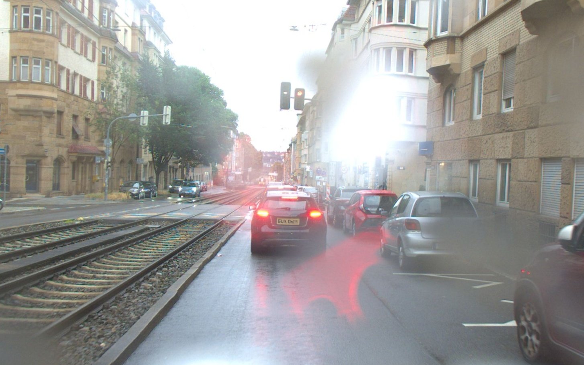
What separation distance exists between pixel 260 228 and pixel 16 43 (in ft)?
118

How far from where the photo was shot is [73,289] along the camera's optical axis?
9668 mm

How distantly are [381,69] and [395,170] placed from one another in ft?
22.1

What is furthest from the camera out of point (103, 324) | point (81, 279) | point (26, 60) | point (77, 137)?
point (77, 137)

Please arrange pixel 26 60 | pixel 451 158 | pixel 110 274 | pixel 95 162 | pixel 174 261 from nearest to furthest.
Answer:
1. pixel 110 274
2. pixel 174 261
3. pixel 451 158
4. pixel 26 60
5. pixel 95 162

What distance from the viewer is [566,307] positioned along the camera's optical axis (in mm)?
5284

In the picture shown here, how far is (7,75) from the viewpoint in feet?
146

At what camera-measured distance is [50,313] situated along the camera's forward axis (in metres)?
7.93

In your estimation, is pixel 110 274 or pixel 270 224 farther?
pixel 270 224

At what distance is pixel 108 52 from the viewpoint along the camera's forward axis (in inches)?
2306

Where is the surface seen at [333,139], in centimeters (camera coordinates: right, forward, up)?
(441, 6859, 432)

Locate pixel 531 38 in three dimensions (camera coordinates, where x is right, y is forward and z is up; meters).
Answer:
(6.71, 18.19, 3.83)

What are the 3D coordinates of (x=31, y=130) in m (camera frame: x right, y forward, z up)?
(-17.87, 44.65, 3.39)

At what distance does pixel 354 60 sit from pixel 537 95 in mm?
42261

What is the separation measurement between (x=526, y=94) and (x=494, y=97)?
2.64m

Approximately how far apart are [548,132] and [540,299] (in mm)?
11952

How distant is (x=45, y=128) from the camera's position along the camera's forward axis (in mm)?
44953

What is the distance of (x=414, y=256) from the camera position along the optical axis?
12.5 meters

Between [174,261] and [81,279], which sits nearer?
[81,279]

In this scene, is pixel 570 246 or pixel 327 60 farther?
pixel 327 60

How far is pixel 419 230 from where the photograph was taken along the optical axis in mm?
12411

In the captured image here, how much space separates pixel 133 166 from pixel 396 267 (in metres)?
64.5

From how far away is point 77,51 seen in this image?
5170cm
